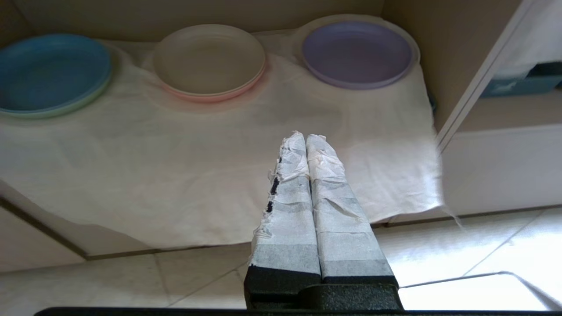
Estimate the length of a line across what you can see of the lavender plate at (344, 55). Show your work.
True span ≈ 20.0 cm
Opposite edges: (303, 55), (412, 55)
Apparent span = 412 - 303 = 109 px
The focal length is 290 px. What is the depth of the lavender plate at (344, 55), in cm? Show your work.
Depth = focal length × true span / apparent span = 290 × 20.0 / 109 = 53.2 cm
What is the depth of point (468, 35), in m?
0.422
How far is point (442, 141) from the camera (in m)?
0.535
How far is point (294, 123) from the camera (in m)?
0.477
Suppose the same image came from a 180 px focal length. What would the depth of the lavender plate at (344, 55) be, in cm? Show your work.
Depth = focal length × true span / apparent span = 180 × 20.0 / 109 = 33.0 cm
